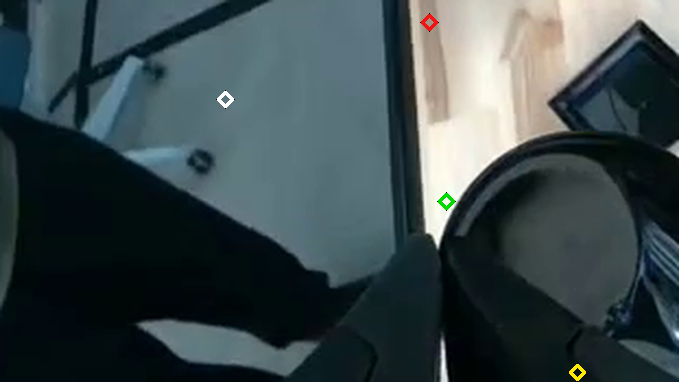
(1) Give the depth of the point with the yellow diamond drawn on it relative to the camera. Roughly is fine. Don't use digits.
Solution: Six centimetres
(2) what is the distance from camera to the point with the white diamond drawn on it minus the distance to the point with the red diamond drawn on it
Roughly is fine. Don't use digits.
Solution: One hundred forty-two centimetres
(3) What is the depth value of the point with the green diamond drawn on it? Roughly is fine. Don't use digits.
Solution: Forty-one centimetres
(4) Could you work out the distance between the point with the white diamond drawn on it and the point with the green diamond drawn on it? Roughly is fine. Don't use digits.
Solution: One hundred fifty-two centimetres
